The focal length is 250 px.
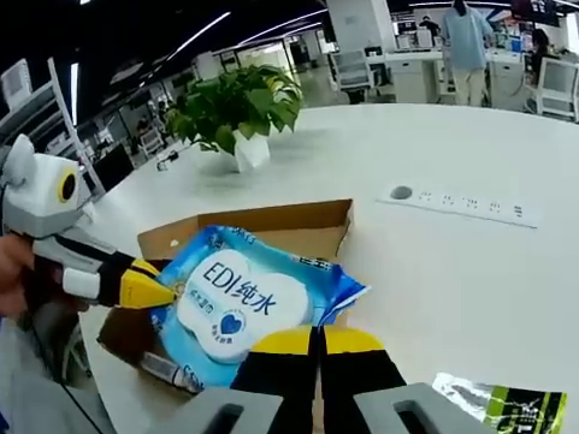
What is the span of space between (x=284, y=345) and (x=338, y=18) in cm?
578.0

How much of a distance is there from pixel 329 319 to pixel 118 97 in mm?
6765

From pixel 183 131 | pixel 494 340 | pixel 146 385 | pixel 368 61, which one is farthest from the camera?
pixel 368 61

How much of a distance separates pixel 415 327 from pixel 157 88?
6.733 metres

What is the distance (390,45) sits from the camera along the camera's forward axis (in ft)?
13.029

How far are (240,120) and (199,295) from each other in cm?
51.5

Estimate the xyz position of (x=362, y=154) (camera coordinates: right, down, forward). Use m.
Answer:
(0.173, -0.150, 0.574)

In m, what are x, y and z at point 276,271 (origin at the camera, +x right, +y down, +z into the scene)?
(-0.009, 0.036, 0.165)

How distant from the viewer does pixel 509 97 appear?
1.596 meters

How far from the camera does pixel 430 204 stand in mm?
365

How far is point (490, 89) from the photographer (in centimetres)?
173.6

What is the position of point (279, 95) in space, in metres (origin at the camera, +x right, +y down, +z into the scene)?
(-0.032, -0.321, 0.618)

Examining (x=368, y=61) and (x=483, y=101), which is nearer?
(x=483, y=101)

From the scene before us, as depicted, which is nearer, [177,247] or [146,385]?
[146,385]

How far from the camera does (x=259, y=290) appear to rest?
0.502ft

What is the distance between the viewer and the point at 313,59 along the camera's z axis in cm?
509.8

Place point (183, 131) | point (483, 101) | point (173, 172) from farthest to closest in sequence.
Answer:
point (483, 101) > point (173, 172) > point (183, 131)

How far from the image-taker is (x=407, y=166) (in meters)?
0.474

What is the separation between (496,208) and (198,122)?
2.194 feet

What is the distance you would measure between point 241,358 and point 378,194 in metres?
0.382

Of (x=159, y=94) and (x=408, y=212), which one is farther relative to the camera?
(x=159, y=94)

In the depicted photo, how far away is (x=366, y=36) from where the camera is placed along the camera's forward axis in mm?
3932

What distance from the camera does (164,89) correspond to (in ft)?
16.776
